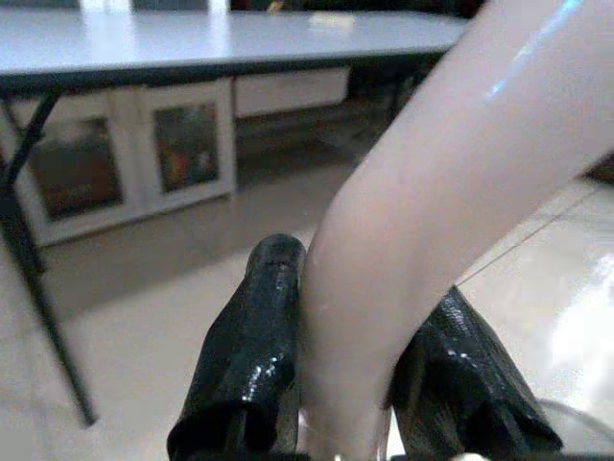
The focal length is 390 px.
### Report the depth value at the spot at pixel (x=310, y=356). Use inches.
The spot at pixel (x=310, y=356) is at a depth of 2.6 in.

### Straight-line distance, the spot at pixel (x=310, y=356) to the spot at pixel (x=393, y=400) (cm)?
The spot at pixel (x=310, y=356) and the spot at pixel (x=393, y=400) are 1.7 cm apart.

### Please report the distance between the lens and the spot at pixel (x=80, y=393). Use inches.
The estimated depth of the spot at pixel (x=80, y=393) from the camera is 28.5 in.

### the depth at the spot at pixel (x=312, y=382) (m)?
The spot at pixel (x=312, y=382) appears at a camera distance of 0.068 m.

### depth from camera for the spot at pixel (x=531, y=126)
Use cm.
The spot at pixel (x=531, y=126) has a depth from the camera of 6.7 cm.

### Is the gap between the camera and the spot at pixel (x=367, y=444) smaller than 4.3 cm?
no

